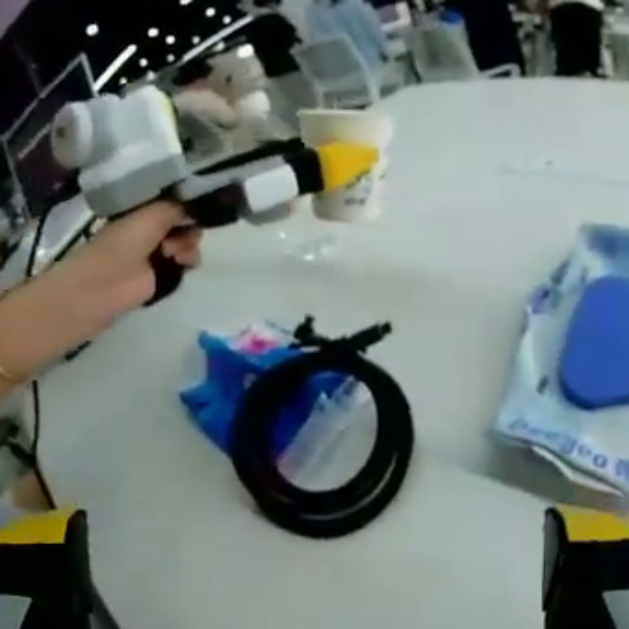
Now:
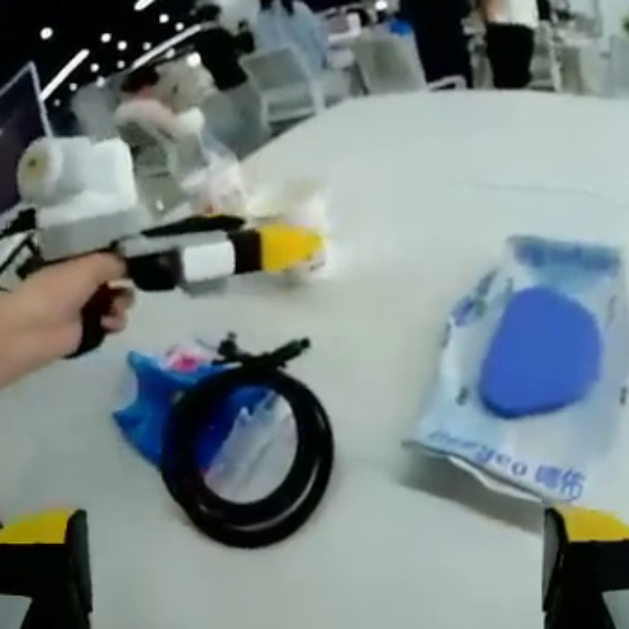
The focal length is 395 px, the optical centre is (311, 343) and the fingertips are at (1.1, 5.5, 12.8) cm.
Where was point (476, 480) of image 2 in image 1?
[560, 472]
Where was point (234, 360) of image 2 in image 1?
[312, 344]
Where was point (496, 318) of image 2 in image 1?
[572, 307]
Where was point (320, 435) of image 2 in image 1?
[400, 421]
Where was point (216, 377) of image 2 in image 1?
[292, 361]
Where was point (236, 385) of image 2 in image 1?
[313, 369]
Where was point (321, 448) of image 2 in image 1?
[401, 435]
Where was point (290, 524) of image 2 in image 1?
[365, 514]
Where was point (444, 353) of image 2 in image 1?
[522, 341]
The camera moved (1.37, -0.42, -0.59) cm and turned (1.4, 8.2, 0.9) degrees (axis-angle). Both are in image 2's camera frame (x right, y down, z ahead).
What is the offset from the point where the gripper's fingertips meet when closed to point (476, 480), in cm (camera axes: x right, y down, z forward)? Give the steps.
Same point in image 1: (560, 472)
Lens distortion: too large to triangulate
Depth ≈ 18.6 cm
Right of the camera ≈ 8.7 cm
Down from the camera ≈ 7.2 cm
Offset = (right, down, depth) − fingertips = (8.7, 7.2, 18.6) − (1.1, 5.5, 12.8) = (7.6, 1.7, 5.8) cm
Would closing now pinch that exact spot? no
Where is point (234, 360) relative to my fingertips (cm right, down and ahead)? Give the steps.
Same point in image 1: (312, 344)
Lens distortion: small
Corrected for the turn = (312, 344) rotated by (-1.4, -8.2, -0.9) degrees = (255, 354)
Shift in x = 255 − 234 = 21 px
Pixels from centre = 255 − 311 = -56 px
Depth = (focal length × move right − pixels from centre × move ahead) ÷ shift = (395 × 1.37 − (-56) × (-0.59)) ÷ 21 = (541.15 − 33.04) ÷ 21 = 508.11 ÷ 21 = 24.2 cm
Right of the camera = (x − centre x) × depth ÷ focal length = (234 − 311) × 24.2 ÷ 395 = -4.7 cm
Down from the camera = (y − centre y) × depth ÷ focal length = (360 − 343) × 24.2 ÷ 395 = 1.0 cm
Offset = (right, down, depth) − fingertips = (-4.7, 1.0, 24.2) − (1.1, 5.5, 12.8) = (-5.8, -4.5, 11.4) cm
Would closing now pinch that exact spot? no
